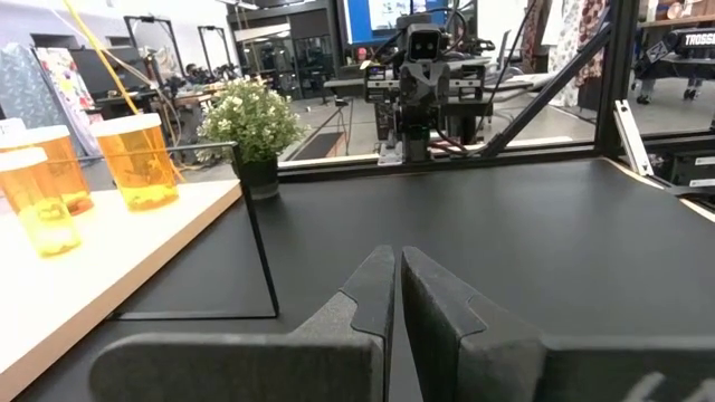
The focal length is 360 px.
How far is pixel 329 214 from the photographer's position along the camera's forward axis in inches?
23.30

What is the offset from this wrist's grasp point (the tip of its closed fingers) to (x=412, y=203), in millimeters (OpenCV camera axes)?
(75, -20, 483)

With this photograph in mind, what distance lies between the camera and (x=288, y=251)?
49.4cm

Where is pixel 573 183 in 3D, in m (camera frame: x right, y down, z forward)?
(0.348, -0.034, 0.585)

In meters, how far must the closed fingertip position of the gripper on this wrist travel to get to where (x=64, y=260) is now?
0.21

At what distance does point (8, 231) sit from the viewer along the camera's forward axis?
262 millimetres

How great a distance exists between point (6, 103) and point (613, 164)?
15.733 ft

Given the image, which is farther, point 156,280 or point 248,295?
point 156,280

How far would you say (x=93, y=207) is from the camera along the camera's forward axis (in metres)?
0.30

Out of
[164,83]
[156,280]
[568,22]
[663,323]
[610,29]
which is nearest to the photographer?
[663,323]

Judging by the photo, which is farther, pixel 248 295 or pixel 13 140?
pixel 248 295

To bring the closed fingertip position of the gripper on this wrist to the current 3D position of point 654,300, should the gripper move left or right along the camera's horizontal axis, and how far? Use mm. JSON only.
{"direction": "right", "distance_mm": 253}

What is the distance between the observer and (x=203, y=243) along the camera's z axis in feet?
1.79

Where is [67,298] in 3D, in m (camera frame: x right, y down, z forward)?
(-0.141, 0.045, 0.172)

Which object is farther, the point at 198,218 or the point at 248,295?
the point at 248,295

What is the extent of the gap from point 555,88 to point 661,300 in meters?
0.50

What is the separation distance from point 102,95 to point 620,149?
4744 millimetres

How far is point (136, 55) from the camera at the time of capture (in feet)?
12.93

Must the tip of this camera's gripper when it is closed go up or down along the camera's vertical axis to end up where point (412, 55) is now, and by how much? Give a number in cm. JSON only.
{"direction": "up", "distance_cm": 25.6}

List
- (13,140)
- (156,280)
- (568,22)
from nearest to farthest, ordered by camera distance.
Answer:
1. (13,140)
2. (156,280)
3. (568,22)

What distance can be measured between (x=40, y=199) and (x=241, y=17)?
518.0 cm

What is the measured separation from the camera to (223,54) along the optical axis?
478.1 cm

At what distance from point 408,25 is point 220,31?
15.914ft

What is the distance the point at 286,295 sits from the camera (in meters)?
0.40

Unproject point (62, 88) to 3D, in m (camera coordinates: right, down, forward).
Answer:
(-3.023, -1.173, 3.619)

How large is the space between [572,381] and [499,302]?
34.0 cm

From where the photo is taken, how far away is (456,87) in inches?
22.30
